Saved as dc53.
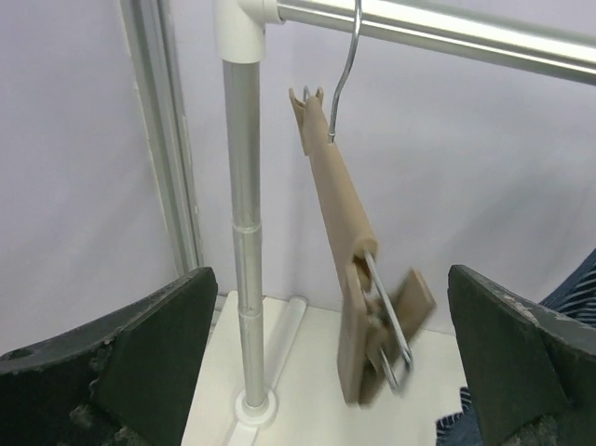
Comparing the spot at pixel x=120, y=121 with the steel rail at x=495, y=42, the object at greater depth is the spot at pixel x=120, y=121.
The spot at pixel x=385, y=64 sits 38.8 cm from the camera.
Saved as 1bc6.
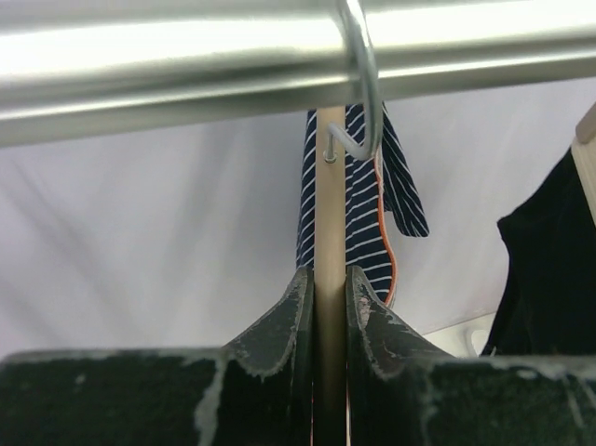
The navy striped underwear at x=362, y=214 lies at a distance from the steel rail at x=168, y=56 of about 17.3 cm.
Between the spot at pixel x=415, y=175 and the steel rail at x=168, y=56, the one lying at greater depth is the spot at pixel x=415, y=175.
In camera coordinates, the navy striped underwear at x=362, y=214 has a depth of 24.2 cm.
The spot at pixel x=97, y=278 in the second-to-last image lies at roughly 43.3 cm from the camera.
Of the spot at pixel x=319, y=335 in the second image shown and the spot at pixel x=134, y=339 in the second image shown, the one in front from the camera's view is the spot at pixel x=319, y=335 in the second image shown.
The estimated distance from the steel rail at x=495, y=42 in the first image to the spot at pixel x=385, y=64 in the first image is 22.1 cm.
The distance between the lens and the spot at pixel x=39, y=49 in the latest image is 8.2 cm.
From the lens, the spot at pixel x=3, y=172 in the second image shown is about 27.7 cm away.
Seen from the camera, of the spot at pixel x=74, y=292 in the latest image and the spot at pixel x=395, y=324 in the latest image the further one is the spot at pixel x=74, y=292 in the latest image.
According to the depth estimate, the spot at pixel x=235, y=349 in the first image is 62.8 cm from the camera.
